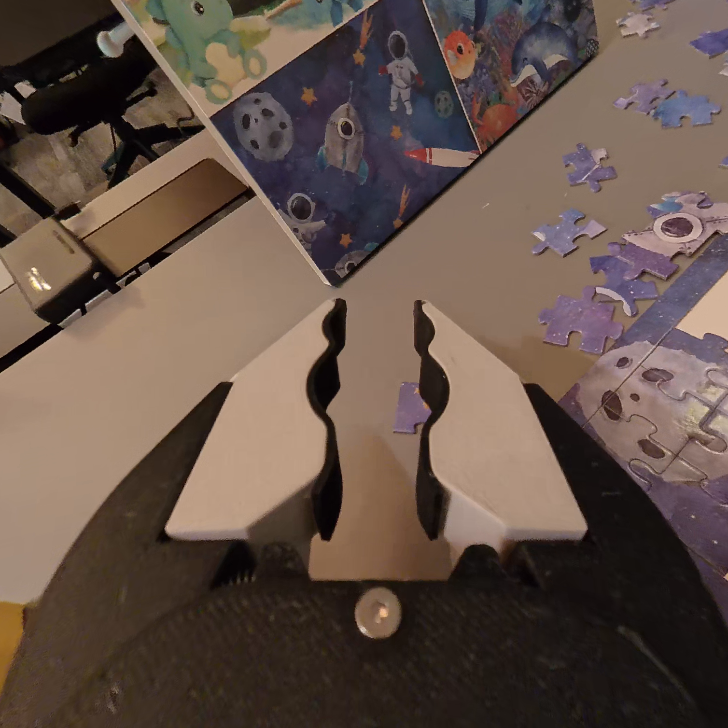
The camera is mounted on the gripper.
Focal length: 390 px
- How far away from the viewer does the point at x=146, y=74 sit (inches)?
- 66.0 inches
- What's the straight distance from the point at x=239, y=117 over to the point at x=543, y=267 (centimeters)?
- 18.2 centimeters
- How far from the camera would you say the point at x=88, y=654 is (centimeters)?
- 5.3 centimeters
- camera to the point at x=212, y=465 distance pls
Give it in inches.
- 3.0 inches
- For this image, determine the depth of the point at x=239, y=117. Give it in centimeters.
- 19.7 centimeters
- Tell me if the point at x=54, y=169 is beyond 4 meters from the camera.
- no
